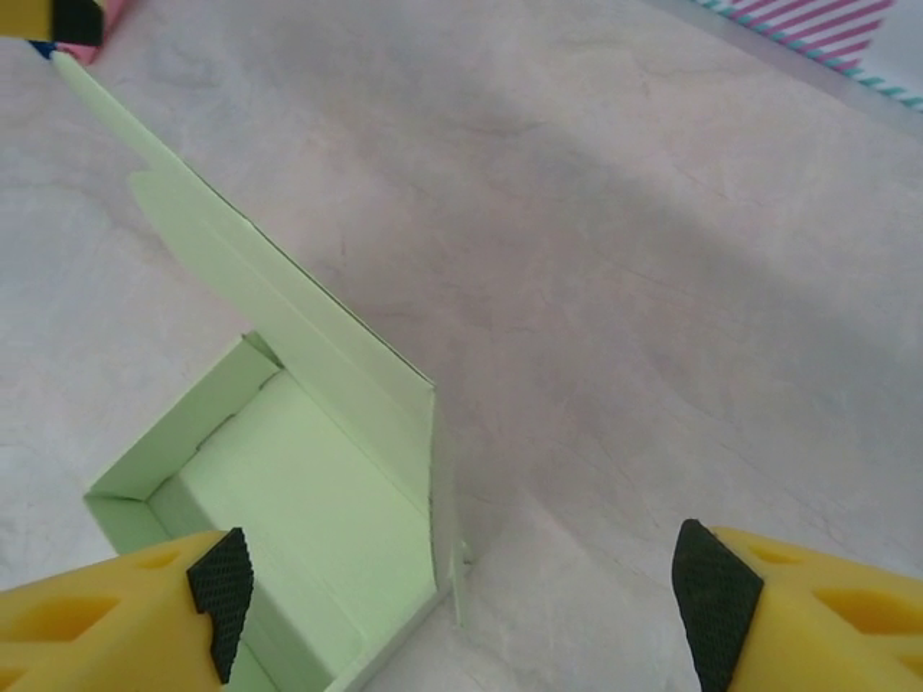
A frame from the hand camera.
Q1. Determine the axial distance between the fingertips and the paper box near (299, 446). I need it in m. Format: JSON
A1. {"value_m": 0.171}

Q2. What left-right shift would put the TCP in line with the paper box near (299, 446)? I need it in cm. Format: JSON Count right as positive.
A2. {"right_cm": -8.3}

